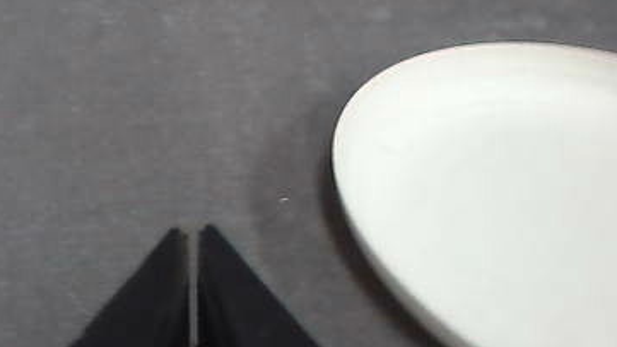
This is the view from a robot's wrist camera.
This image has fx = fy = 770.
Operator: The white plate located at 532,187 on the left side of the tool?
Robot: no
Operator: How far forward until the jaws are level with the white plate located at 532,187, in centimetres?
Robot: The white plate located at 532,187 is 17.5 centimetres ahead.
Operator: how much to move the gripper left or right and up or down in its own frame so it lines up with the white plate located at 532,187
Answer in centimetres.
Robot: Shift 13.7 centimetres right and 8.7 centimetres down.
